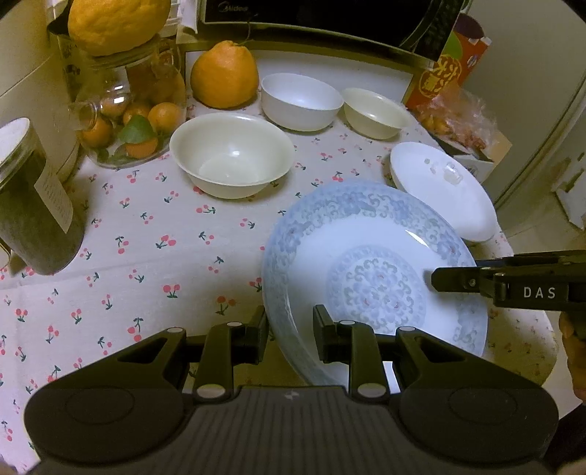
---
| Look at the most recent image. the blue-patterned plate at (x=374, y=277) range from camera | 188mm |
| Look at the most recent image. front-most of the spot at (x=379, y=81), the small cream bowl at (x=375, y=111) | the small cream bowl at (x=375, y=111) |
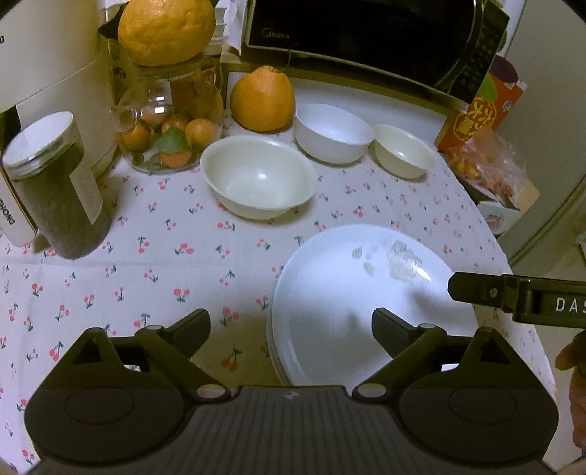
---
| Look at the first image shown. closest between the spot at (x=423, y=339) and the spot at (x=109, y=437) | the spot at (x=109, y=437) |
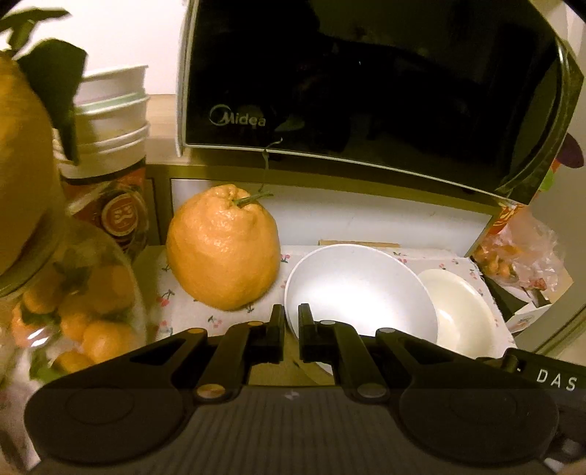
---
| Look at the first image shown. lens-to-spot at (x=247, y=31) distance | 342mm |
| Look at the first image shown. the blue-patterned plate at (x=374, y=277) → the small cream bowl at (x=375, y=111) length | 327mm |
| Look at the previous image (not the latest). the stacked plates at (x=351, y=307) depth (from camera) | 216mm |
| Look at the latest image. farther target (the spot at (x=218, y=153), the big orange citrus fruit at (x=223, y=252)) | the spot at (x=218, y=153) |
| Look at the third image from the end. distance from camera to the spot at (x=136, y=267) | 195mm |
